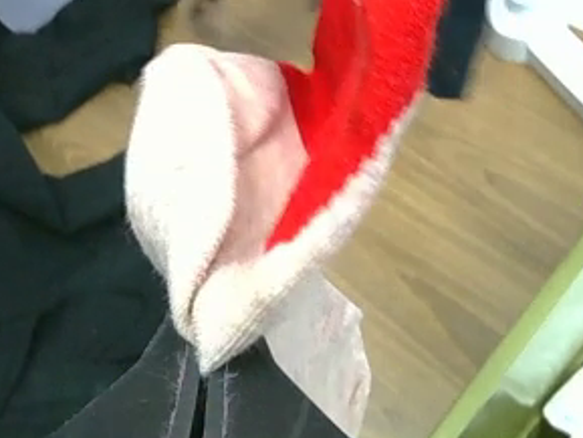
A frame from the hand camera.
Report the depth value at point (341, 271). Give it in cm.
51.9 cm
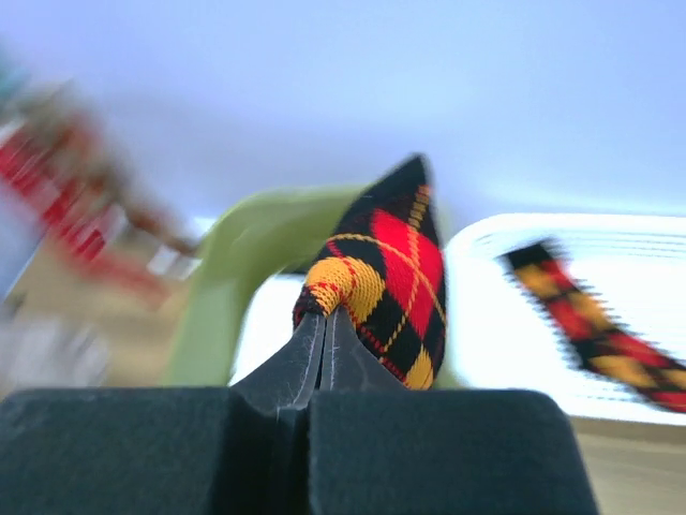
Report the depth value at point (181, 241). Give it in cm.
65.3 cm
